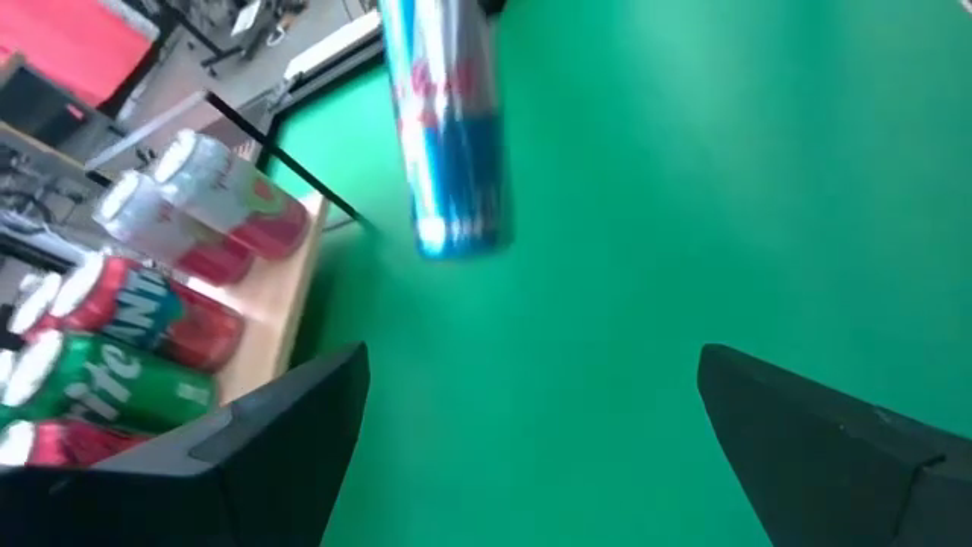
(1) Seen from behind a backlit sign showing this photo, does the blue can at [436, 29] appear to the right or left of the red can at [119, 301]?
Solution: left
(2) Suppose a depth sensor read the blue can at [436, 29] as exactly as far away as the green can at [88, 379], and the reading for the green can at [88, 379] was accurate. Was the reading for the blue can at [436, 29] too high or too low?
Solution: too high
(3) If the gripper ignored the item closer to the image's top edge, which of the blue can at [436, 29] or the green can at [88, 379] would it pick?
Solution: the green can
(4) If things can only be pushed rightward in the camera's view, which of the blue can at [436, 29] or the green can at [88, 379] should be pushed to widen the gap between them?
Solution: the blue can
